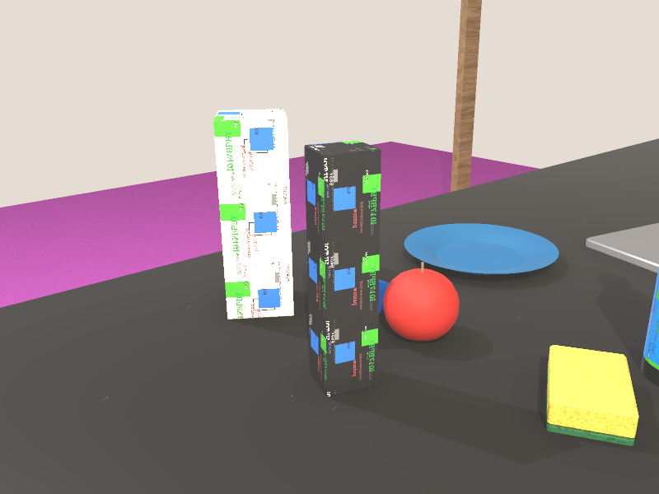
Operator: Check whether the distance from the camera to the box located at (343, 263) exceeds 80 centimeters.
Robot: no
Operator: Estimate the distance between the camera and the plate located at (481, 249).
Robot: about 85.3 centimeters
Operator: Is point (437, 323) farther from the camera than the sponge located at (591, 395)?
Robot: yes
